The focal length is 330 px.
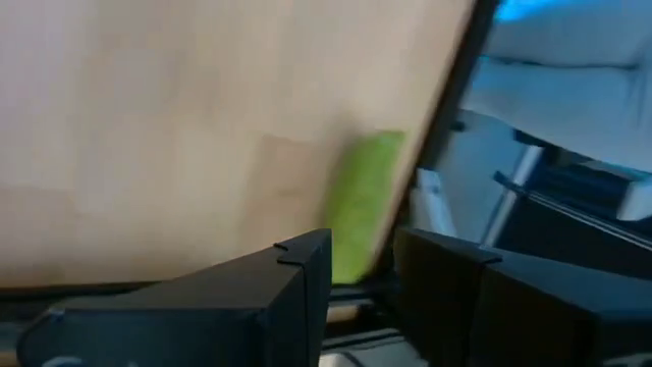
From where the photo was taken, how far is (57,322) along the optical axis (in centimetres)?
3.8

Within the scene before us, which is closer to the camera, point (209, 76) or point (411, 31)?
point (209, 76)

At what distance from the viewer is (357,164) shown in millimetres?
226

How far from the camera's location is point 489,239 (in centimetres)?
147.4

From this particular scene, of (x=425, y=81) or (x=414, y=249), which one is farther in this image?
(x=425, y=81)

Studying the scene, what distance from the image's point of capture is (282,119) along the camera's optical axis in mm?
214

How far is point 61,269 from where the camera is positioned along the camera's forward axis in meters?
0.180

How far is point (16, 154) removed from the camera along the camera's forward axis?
0.152 meters

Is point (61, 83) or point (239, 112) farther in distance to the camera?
point (239, 112)

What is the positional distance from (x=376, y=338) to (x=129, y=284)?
225 millimetres

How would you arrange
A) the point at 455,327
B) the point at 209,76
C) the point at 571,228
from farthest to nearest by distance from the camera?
the point at 571,228 > the point at 209,76 > the point at 455,327

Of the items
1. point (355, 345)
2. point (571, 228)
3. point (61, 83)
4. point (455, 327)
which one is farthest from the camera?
point (571, 228)

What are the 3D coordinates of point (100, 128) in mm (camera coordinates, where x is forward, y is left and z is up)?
(164, 115, 29)

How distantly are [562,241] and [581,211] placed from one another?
0.437 feet

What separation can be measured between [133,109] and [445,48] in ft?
0.742

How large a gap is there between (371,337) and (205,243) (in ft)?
0.629

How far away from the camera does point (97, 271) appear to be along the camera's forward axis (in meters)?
0.191

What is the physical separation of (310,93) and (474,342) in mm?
181

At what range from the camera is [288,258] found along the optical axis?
69 mm

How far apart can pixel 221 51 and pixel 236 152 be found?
5.9 cm

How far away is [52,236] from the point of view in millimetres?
172

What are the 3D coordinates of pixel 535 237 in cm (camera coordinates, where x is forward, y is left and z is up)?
(136.2, -86.1, -20.8)

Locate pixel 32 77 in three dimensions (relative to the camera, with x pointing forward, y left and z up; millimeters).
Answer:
(144, 131, 48)
